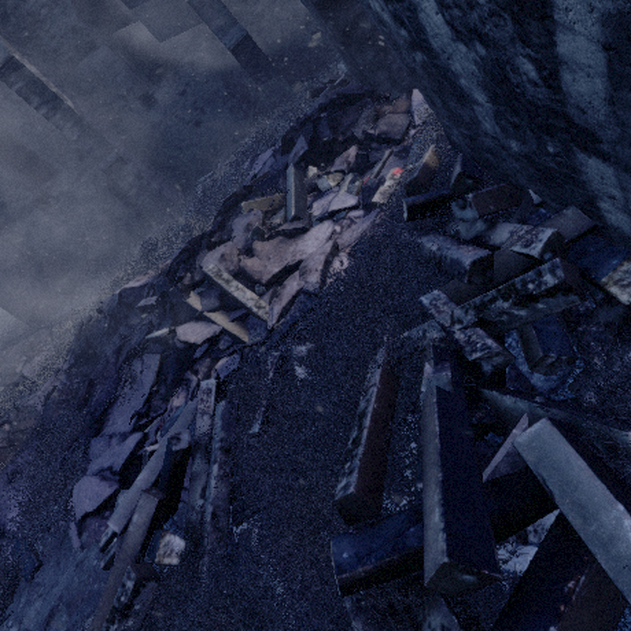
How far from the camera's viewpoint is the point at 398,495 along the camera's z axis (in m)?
2.73

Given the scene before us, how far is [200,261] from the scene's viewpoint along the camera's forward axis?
20.5 feet

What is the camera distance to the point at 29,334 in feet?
42.6

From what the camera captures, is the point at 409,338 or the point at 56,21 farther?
the point at 56,21

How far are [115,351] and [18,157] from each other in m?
8.63

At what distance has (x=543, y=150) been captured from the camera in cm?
234

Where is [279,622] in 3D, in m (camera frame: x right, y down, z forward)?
(-0.20, 1.69, 2.64)

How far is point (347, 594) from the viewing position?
88.3 inches

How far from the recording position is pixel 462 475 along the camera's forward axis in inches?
85.5

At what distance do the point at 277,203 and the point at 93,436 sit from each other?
13.4ft

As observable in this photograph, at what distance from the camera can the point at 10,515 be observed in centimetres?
612

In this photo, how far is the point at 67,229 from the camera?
1278 cm

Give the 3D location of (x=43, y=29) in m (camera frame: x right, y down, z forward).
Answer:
(-6.56, -6.91, 10.08)

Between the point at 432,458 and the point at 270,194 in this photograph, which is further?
the point at 270,194

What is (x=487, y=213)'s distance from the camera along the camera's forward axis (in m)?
3.08

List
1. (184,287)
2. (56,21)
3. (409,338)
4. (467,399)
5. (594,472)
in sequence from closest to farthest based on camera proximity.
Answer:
(594,472) → (467,399) → (409,338) → (184,287) → (56,21)

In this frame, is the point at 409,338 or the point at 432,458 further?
the point at 409,338

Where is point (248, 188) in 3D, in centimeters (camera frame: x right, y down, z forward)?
(-108, -210, 703)

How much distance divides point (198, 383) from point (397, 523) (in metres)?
3.41

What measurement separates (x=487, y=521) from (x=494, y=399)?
0.82 m

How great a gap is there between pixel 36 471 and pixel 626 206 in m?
7.26

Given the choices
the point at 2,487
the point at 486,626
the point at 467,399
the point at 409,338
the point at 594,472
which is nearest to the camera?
the point at 594,472

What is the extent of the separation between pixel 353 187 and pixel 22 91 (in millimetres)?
8888
